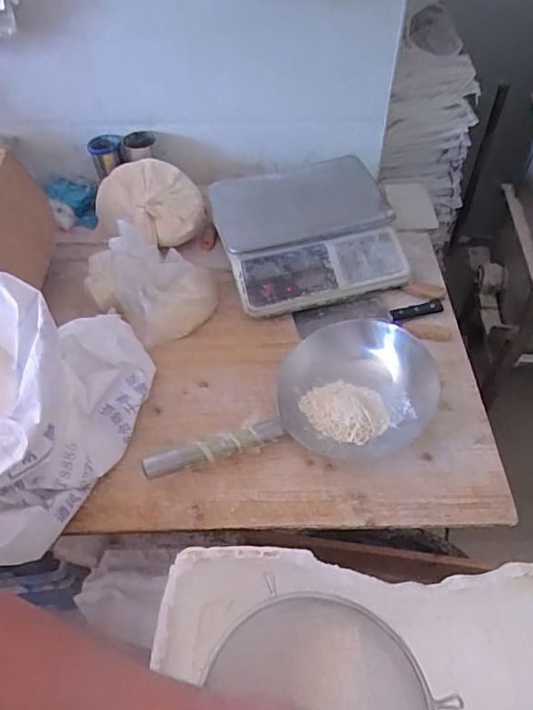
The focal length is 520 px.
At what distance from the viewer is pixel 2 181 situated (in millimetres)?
978

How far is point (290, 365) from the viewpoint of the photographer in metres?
0.849

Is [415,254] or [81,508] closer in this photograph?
[81,508]

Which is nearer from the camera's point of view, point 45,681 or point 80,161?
point 45,681

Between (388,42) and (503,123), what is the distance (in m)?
0.628

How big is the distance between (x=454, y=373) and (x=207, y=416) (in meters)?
0.427

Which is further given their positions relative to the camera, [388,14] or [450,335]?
[388,14]

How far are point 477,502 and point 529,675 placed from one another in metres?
0.220

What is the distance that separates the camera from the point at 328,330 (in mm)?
856

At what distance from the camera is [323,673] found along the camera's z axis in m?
0.511

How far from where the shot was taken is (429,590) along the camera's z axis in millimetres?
694

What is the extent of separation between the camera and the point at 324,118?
1.198m

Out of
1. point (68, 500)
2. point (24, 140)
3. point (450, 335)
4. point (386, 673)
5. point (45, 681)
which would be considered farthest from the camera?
point (24, 140)

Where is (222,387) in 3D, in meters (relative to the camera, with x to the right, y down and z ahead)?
(-0.072, 0.055, 0.863)

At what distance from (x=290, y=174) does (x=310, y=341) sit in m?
0.450

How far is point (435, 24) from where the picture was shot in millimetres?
1532

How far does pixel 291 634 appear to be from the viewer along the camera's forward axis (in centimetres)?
52.0

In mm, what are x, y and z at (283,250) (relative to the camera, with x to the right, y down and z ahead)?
(31, -193, 978)

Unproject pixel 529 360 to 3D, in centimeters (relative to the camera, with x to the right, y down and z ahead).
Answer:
(74.6, 1.5, 146.9)

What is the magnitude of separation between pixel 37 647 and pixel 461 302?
1.756 m

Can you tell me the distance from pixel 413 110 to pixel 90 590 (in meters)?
1.312

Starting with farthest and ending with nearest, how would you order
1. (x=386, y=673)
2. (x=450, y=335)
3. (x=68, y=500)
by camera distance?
1. (x=450, y=335)
2. (x=68, y=500)
3. (x=386, y=673)

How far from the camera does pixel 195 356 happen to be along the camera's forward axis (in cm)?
91.7
